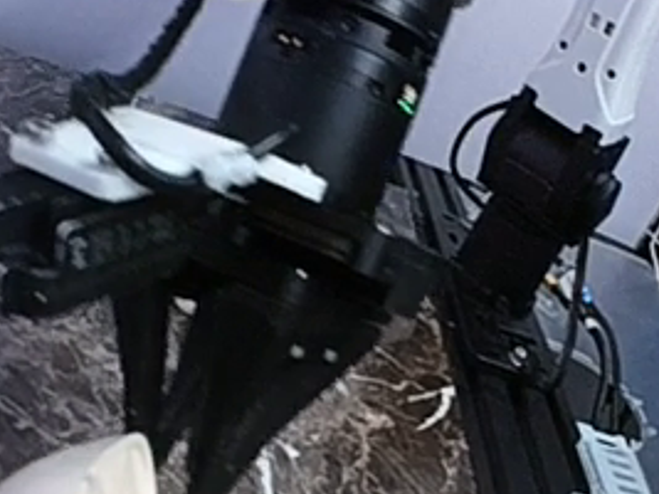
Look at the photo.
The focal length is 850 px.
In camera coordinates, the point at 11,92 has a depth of 568 mm.
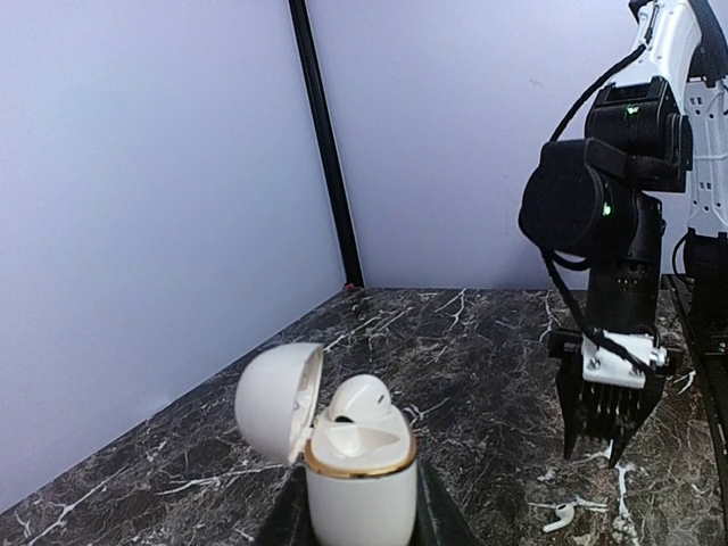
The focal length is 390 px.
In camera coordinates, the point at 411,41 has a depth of 730 mm.
